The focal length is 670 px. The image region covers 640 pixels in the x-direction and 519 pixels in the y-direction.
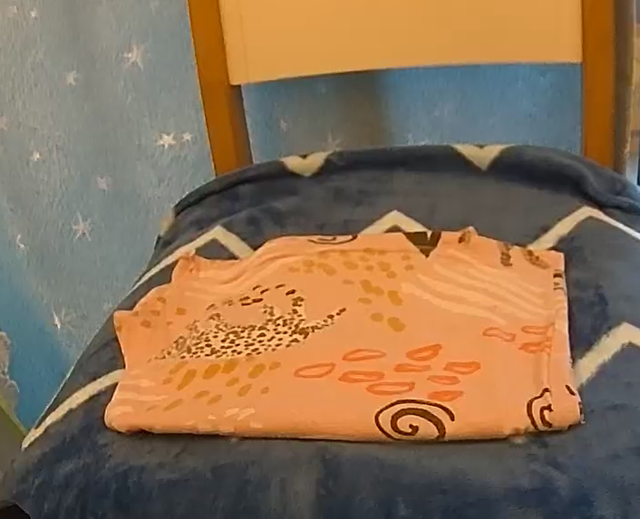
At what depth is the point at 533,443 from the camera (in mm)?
320

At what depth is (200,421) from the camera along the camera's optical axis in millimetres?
363

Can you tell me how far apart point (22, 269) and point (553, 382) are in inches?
24.50

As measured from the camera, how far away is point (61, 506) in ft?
1.116

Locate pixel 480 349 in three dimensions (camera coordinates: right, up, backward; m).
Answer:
(0.091, -0.050, -0.374)

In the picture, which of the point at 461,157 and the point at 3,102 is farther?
the point at 3,102

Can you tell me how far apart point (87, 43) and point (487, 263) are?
46.8 centimetres

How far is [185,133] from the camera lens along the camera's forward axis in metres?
0.711

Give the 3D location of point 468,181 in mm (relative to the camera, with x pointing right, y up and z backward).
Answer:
(122, 67, -558)

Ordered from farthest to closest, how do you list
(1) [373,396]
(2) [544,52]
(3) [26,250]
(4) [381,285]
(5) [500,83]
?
(3) [26,250] > (5) [500,83] > (2) [544,52] > (4) [381,285] > (1) [373,396]

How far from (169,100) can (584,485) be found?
565mm

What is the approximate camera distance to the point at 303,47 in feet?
1.974

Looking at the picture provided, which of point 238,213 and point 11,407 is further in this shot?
point 11,407

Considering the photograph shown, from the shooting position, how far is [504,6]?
0.539 m

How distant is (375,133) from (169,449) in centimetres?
43.0

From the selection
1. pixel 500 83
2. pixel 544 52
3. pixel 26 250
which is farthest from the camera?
pixel 26 250

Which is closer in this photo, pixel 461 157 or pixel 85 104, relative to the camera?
pixel 461 157

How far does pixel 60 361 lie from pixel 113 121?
0.302 meters

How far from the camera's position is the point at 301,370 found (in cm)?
38.2

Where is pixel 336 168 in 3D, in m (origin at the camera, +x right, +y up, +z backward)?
(0.013, 0.082, -0.600)

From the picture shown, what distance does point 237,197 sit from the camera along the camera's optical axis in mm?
611

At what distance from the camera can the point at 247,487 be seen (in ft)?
1.073

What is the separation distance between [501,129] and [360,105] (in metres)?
0.145
